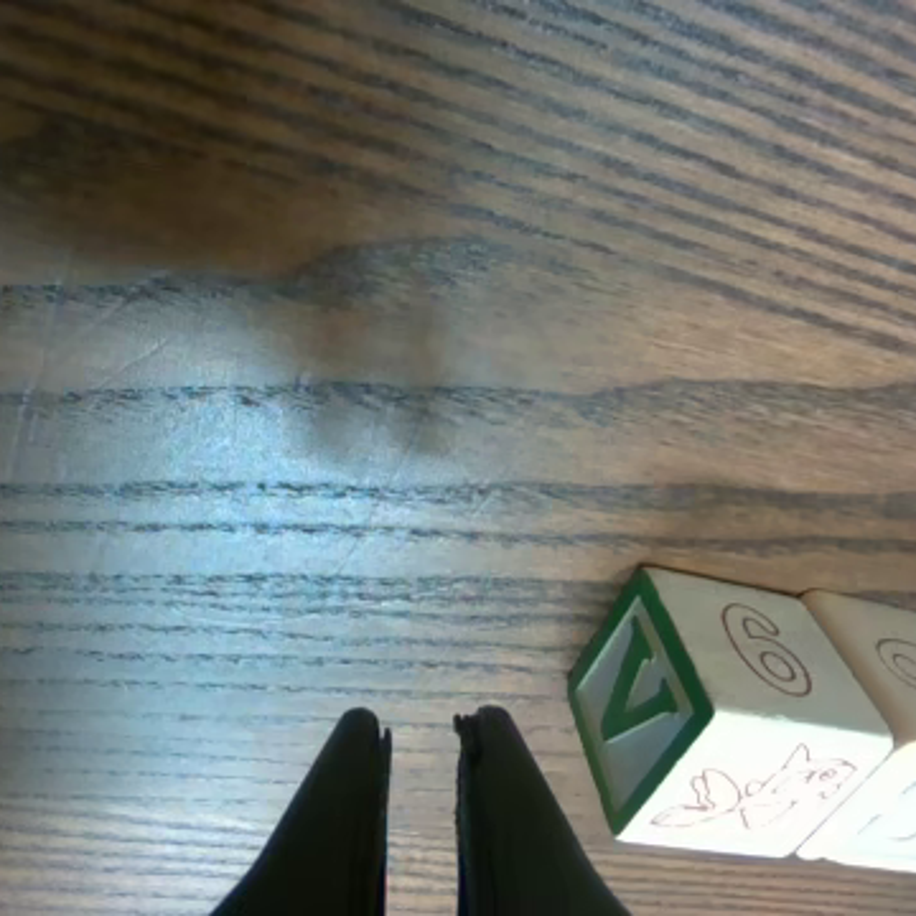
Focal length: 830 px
> What does the wooden block at x=734, y=736 measure across? Reply in plain English.
For the wooden block at x=734, y=736, the width is 1.8 inches.
> Estimate, in the real 3D scene, the distance from the reddish-brown drawing at x=751, y=632 to the wooden block at x=734, y=736. Reply in plain English.
Straight-line distance, the reddish-brown drawing at x=751, y=632 to the wooden block at x=734, y=736: 0.8 inches.
